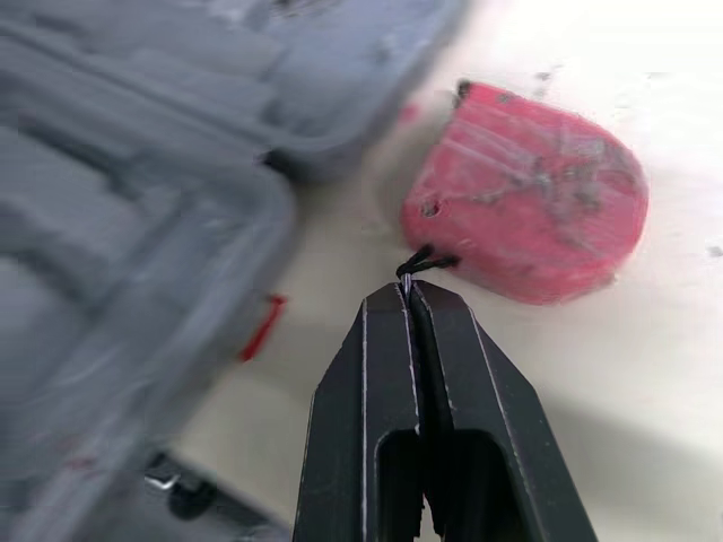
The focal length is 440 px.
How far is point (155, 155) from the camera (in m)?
0.133
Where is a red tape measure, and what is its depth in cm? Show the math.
Pixel: (525, 208)
Edge pixels: (429, 154), (633, 249)
Size in the image = sqrt((633 - 429)^2 + (249 - 154)^2) = 225 px
Physical size ≈ 5.2 cm
Distance = focal length * physical size / size in the image = 440 * 5.2 / 225 = 10.2 cm
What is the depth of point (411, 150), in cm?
13.4
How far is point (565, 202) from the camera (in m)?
0.102
